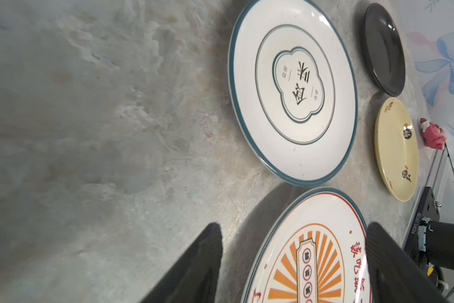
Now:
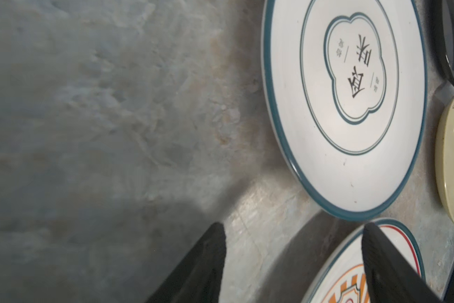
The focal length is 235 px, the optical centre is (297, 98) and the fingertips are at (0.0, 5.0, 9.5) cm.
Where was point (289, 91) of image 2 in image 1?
[249, 102]
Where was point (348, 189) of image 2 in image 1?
[298, 167]
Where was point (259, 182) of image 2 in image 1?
[233, 162]
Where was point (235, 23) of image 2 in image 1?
[211, 63]
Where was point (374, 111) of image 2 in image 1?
[316, 113]
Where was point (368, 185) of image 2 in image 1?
[313, 164]
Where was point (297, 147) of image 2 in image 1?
[259, 139]
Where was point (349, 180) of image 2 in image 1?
[298, 161]
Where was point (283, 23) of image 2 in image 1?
[241, 59]
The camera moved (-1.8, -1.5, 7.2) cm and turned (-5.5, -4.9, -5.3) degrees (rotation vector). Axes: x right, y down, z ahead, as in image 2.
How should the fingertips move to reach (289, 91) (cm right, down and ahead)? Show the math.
Same point in image 1: (249, 102)
Lens distortion: small
Corrected for the turn = (249, 102) rotated by (5.5, 4.9, 5.3) degrees = (270, 76)
Shift in x = 270 - 289 = -19 px
Pixels from centre = 270 - 297 = -27 px
Depth = (focal length * move right - pixels from centre * move ahead) / shift = (235 * (-1.8) - (-27) * 7.2) / (-19) = (-423 - (-194.4)) / (-19) = -228.6 / (-19) = 12.0 cm
Right of the camera = (x - centre x) * depth / focal length = (289 - 297) * 12.0 / 235 = -0.4 cm
Down from the camera = (y - centre y) * depth / focal length = (91 - 98) * 12.0 / 235 = -0.4 cm
From the fingertips = (right, down, depth) - fingertips = (-0.4, -0.4, 12.0) - (0.0, 5.0, 9.5) = (-0.4, -5.4, 2.5) cm
Between the fingers? no
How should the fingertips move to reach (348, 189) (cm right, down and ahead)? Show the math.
Same point in image 1: (298, 167)
Lens distortion: small
Corrected for the turn = (298, 167) rotated by (5.5, 4.9, 5.3) degrees = (313, 144)
Shift in y = 144 - 189 = -45 px
Pixels from centre = 144 - 98 = 46 px
Depth = (focal length * move down - pixels from centre * move ahead) / shift = (235 * (-1.5) - 46 * 7.2) / (-45) = (-352.5 - 331.2) / (-45) = -683.7 / (-45) = 15.2 cm
Right of the camera ≈ 3.3 cm
Down from the camera ≈ 5.5 cm
From the fingertips = (right, down, depth) - fingertips = (3.3, 5.5, 15.2) - (0.0, 5.0, 9.5) = (3.3, 0.5, 5.7) cm
Between the fingers? no
